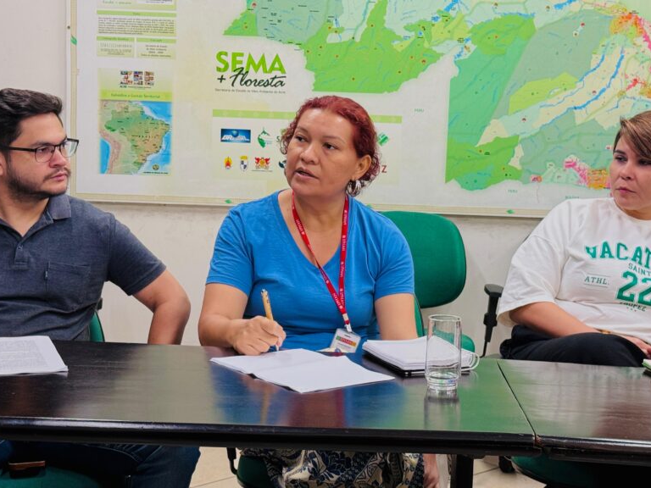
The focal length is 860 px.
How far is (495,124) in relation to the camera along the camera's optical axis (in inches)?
141

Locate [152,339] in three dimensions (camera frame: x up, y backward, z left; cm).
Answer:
(-27, -246, 50)

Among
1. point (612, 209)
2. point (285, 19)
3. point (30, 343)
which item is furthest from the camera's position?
point (285, 19)

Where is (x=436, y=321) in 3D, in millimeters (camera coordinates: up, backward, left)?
(-155, -1715, -220)

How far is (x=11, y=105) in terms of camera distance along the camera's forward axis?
2418mm

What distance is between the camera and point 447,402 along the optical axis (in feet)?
5.33

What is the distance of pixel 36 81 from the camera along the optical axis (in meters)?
3.59

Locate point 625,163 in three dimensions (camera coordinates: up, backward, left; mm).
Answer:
(254, -2731, -948)

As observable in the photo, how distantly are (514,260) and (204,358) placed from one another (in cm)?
127

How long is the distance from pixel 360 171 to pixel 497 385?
2.90 ft

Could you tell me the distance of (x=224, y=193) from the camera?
11.9ft

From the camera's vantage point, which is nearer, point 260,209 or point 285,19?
point 260,209

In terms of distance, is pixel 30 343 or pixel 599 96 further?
pixel 599 96

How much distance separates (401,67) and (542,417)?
7.40 ft

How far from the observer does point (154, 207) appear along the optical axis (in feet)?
12.0

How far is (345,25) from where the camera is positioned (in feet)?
11.6

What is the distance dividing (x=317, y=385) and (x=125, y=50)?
2304 mm

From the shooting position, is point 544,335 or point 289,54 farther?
point 289,54

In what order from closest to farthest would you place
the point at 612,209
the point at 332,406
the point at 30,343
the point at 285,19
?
the point at 332,406, the point at 30,343, the point at 612,209, the point at 285,19

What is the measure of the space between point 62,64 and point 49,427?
2487 millimetres

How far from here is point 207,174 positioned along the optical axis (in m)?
3.62

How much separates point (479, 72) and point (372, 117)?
18.8 inches

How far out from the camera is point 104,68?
356 centimetres
